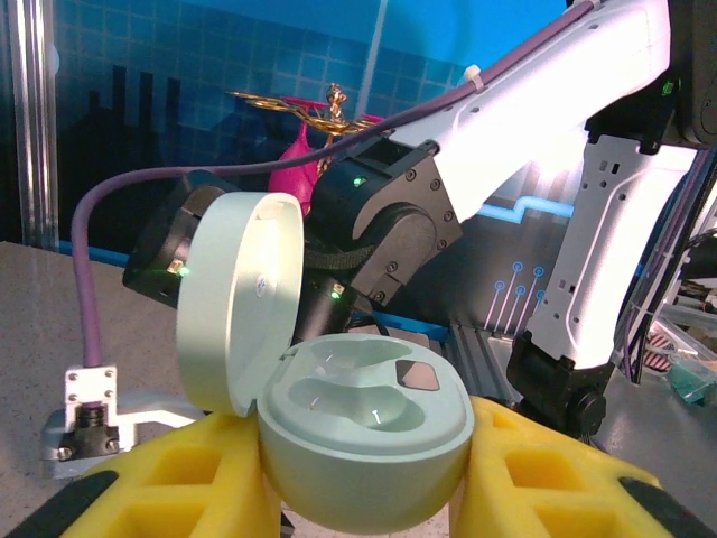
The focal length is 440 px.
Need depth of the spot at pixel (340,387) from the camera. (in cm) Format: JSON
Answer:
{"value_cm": 8.0}
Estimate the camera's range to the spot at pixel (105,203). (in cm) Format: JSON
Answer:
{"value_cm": 74.2}
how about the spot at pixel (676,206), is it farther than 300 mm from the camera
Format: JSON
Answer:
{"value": true}
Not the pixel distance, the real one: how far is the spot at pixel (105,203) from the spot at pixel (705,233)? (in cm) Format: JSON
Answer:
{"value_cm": 96.3}
